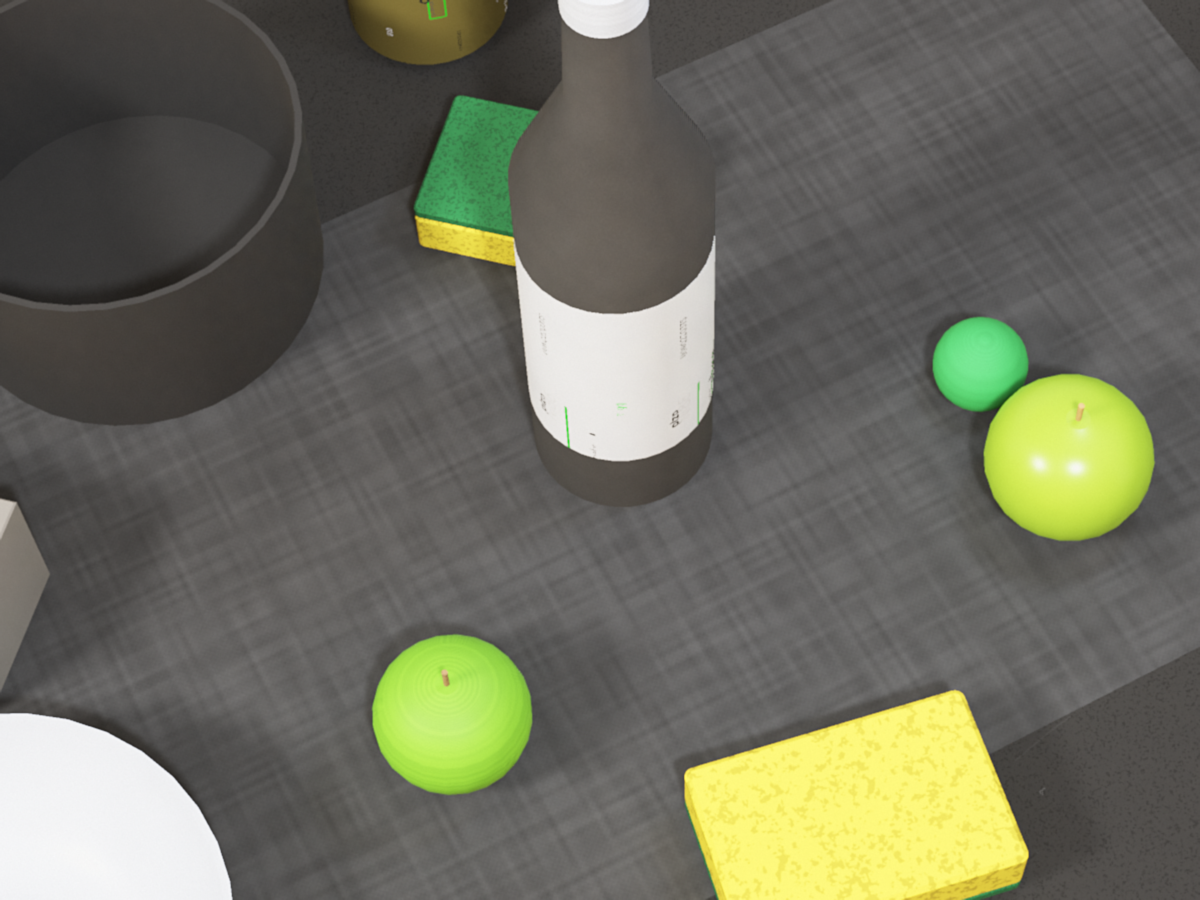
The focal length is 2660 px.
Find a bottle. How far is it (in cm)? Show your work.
Pixel: (615, 267)
Edges: (515, 253), (714, 253)
Size in pixels = 714 - 515 = 199 px
Real size ≈ 7.4 cm
Depth = focal length · real size / size in pixels = 2660 · 7.4 / 199 = 98.9 cm
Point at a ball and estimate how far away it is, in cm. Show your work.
Pixel: (980, 364)
Edges: (945, 396), (1013, 331)
Size in pixels = √((1013 - 945)² + (396 - 331)²) = 94 px
Real size ≈ 3.9 cm
Depth = focal length · real size / size in pixels = 2660 · 3.9 / 94 = 110.4 cm
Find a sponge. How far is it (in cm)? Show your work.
Pixel: (861, 812)
Edges: (708, 871), (1000, 785)
Size in pixels = √((1000 - 708)² + (871 - 785)²) = 304 px
Real size ≈ 11.6 cm
Depth = focal length · real size / size in pixels = 2660 · 11.6 / 304 = 101.5 cm
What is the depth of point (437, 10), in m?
1.191
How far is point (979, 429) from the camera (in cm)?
112.6
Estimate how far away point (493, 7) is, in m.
1.216
